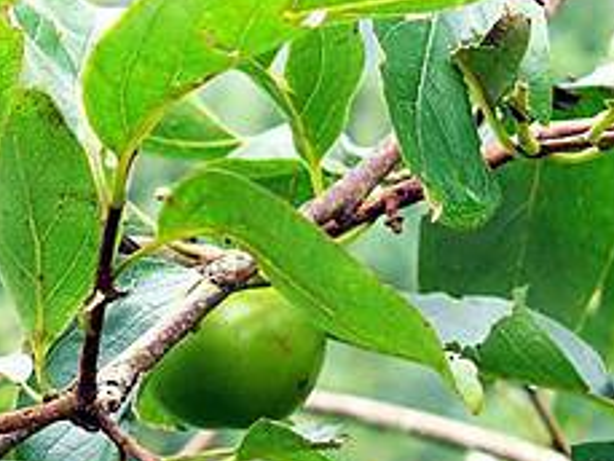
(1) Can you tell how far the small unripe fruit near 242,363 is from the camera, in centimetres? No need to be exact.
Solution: 46 centimetres
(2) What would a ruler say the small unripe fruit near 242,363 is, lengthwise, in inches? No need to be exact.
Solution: 1 inch
